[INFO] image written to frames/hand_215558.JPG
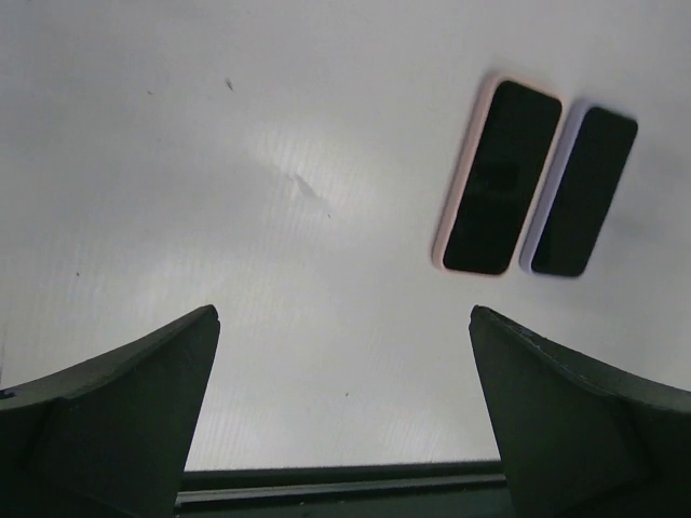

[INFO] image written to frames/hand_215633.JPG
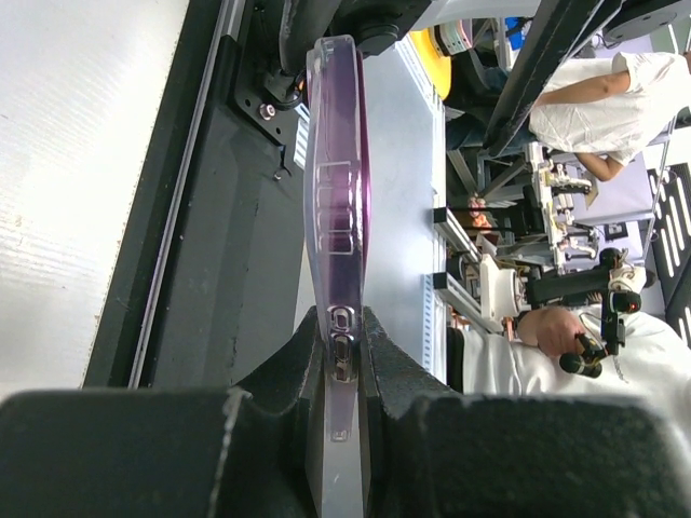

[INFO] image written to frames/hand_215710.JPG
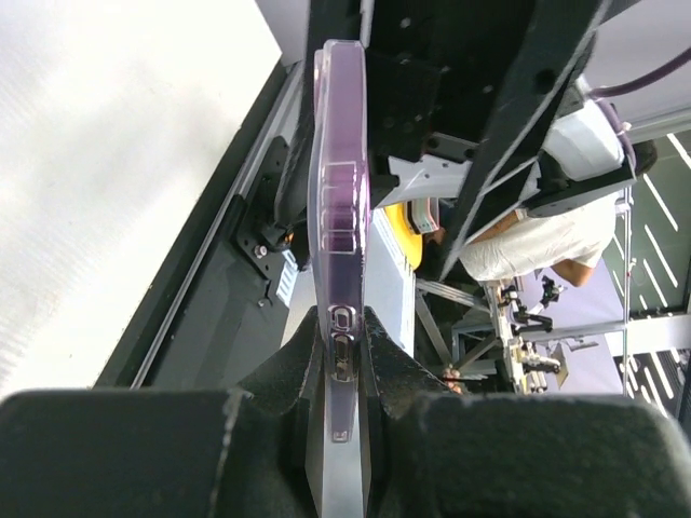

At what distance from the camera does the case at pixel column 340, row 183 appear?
Around 82 millimetres.
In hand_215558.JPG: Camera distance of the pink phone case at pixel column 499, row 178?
Around 317 millimetres.
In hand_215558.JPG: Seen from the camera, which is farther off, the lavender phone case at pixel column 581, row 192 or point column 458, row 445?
Point column 458, row 445.
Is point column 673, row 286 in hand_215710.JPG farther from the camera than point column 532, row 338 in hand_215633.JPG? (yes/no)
Yes.
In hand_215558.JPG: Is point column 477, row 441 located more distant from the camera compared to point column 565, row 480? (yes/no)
Yes.
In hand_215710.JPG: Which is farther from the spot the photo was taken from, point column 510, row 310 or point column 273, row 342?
Point column 510, row 310.
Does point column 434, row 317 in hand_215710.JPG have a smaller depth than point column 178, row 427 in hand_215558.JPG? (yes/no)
No.
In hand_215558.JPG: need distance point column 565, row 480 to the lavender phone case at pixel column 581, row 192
Around 328 millimetres.
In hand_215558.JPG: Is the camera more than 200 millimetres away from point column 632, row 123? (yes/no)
Yes.
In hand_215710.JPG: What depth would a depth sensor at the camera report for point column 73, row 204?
Around 278 millimetres.
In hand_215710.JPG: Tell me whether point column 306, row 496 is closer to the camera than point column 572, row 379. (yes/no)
Yes.
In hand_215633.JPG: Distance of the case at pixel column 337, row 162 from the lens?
Around 84 millimetres.
